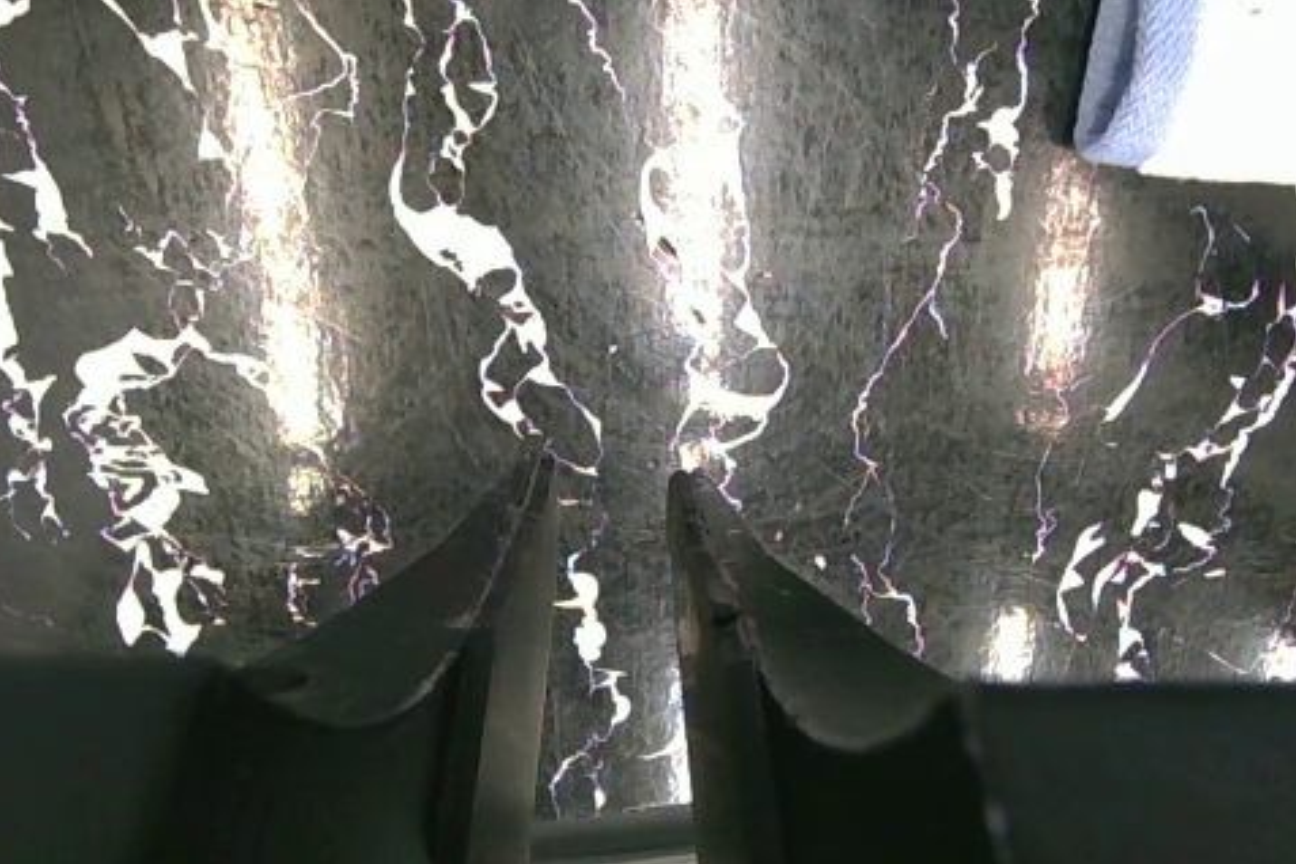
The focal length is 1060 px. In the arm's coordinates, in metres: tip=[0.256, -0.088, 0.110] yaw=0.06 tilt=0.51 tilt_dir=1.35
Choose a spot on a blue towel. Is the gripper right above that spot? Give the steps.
Blue towel: pixel (1294, 31)
Going straight down, the gripper lands at: (550, 278)
Gap right in the picture ≈ 0.165 m
Gap up in the picture ≈ 0.056 m
Picture right, in the arm's axes = (cos(yaw), sin(yaw)) = (cos(0.06), sin(0.06)) = (0.998, 0.060)
Picture up, in the arm's axes = (-sin(yaw), cos(yaw)) = (-0.060, 0.998)
Move = gap right × picture right + gap up × picture up = 0.165 × (0.998, 0.060) + 0.056 × (-0.060, 0.998) = (0.161, 0.066) m
Target = tip + move = (0.256, -0.088) + (0.161, 0.066) = (0.417, -0.022) m
Distance to move = √(0.161² + 0.066²) = 0.174 m
Lined up (within 0.02 m)? 0.174 ≥ 0.02, so no
